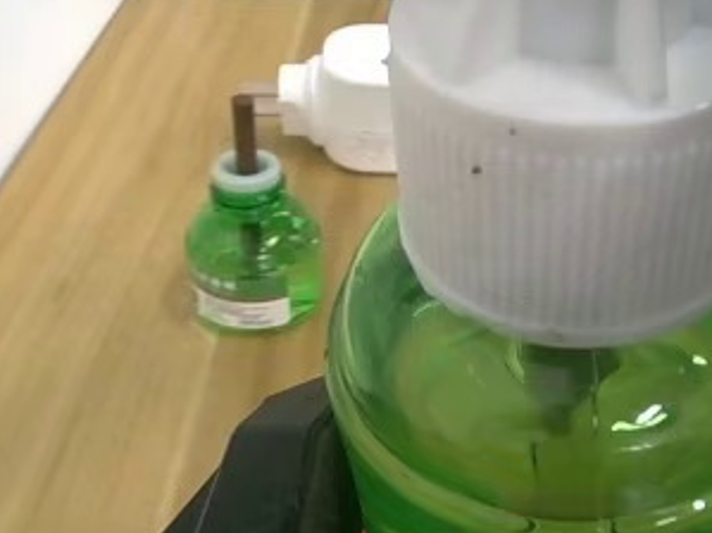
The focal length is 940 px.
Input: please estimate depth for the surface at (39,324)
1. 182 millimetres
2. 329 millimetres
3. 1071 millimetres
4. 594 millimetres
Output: 2
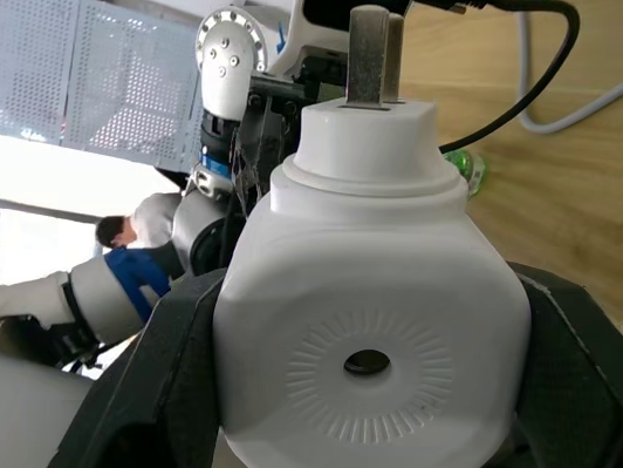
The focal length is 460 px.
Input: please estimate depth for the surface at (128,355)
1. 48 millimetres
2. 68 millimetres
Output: 2
